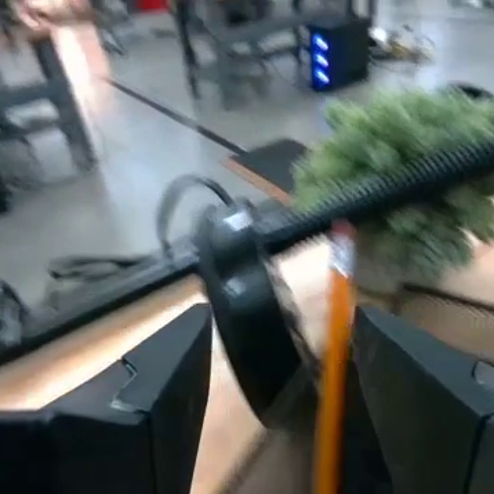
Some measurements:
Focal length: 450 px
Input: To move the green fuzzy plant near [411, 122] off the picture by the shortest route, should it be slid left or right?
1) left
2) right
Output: 2
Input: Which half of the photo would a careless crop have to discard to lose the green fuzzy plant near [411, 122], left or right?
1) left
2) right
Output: 2
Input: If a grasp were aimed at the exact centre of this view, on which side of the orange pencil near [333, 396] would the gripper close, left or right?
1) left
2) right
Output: 1
